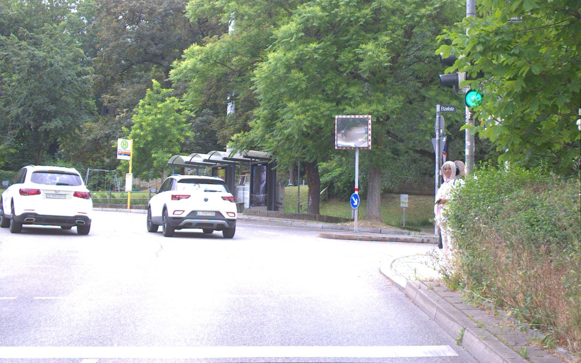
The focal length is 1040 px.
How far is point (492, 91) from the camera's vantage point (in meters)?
10.3

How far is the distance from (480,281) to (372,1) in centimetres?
2414

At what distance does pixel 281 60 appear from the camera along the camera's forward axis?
32.4 meters

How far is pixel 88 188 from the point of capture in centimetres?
2400

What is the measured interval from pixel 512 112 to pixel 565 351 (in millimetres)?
3276

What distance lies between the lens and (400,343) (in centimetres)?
897

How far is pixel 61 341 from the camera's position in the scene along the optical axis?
9.00 metres

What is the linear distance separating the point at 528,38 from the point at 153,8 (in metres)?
60.9

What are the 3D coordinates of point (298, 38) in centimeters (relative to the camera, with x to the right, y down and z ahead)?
(31, -438, 3280)

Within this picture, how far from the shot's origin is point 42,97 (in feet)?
190

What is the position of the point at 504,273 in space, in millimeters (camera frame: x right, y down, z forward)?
(1979, 869, 9498)

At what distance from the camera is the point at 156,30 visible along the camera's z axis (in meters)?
67.7

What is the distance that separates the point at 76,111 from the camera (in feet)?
192

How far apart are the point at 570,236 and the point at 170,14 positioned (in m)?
58.9

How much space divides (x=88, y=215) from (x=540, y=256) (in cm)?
1650

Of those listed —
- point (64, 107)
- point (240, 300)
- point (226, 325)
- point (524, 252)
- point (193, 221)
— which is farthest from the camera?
point (64, 107)

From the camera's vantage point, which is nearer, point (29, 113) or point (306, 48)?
point (306, 48)

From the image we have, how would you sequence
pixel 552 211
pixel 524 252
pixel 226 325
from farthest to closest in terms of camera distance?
1. pixel 226 325
2. pixel 524 252
3. pixel 552 211

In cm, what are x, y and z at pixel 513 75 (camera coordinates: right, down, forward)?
(220, -99, 1016)

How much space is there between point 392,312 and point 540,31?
350 centimetres

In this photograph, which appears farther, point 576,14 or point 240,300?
point 240,300

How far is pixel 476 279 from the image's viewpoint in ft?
34.6
